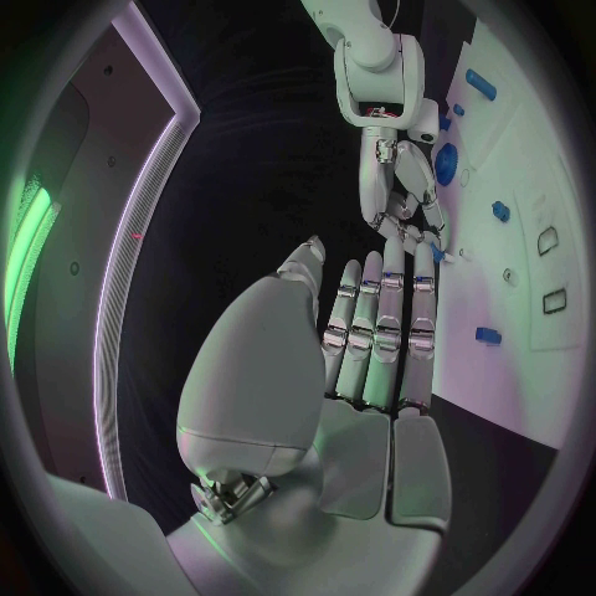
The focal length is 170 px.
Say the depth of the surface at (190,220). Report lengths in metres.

0.820 m

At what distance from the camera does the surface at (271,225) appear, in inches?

28.1 in

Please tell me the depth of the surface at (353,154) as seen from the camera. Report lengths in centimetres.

69.8 cm

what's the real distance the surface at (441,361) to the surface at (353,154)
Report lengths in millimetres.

820 mm

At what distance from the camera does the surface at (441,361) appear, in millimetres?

189 mm

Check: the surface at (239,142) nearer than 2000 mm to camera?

Yes

